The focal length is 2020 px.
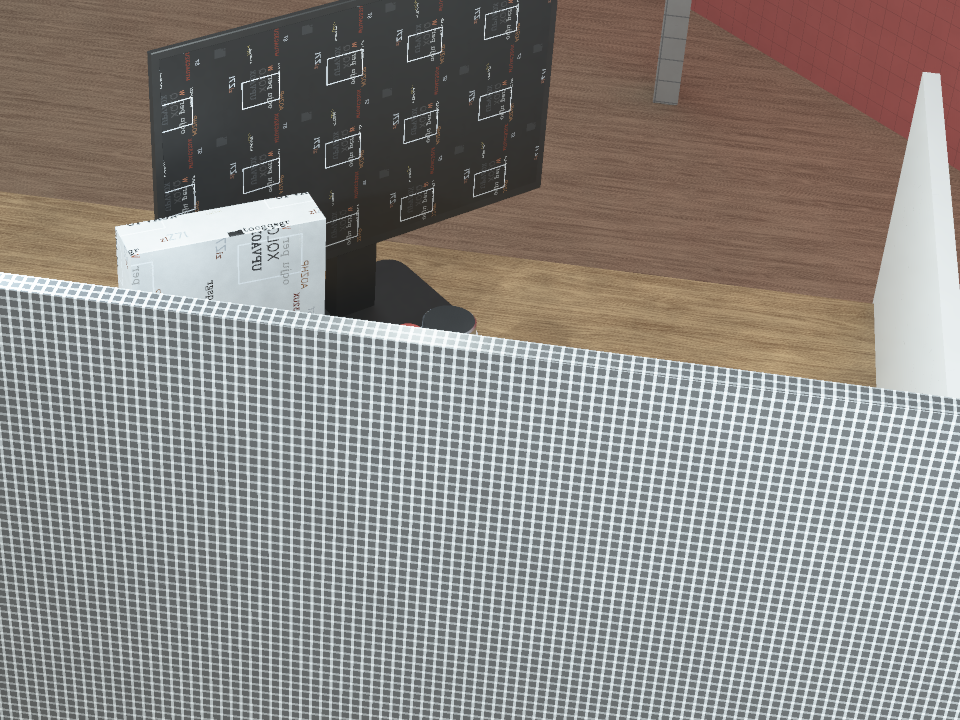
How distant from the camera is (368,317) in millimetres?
2410

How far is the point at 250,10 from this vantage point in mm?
5030

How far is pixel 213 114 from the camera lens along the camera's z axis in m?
2.115

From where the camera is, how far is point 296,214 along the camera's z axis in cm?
209.3

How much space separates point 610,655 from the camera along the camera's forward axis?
1623 mm

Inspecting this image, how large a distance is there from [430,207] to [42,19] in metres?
2.813

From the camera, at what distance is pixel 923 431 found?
4.751ft

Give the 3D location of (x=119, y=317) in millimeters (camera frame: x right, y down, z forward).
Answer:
(-266, -31, 1489)

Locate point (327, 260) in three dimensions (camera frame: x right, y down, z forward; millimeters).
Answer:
(-179, -117, 2373)

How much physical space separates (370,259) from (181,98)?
0.384 m

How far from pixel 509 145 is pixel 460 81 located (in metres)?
0.134

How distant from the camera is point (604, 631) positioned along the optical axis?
5.275ft

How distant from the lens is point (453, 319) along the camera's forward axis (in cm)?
223.9

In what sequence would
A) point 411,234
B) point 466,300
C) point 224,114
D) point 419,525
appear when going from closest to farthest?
1. point 419,525
2. point 224,114
3. point 466,300
4. point 411,234

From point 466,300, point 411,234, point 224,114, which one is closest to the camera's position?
point 224,114

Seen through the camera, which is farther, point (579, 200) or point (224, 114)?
point (579, 200)

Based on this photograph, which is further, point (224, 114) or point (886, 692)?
point (224, 114)

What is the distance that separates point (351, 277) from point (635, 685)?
872 millimetres

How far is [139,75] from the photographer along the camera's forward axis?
473.6 cm

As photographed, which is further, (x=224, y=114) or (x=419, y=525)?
(x=224, y=114)

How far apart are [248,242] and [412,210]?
0.345 m

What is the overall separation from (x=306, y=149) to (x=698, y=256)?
2146 millimetres

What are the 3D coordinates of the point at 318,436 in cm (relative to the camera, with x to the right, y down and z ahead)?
(-12.3, 5.8, 153.0)
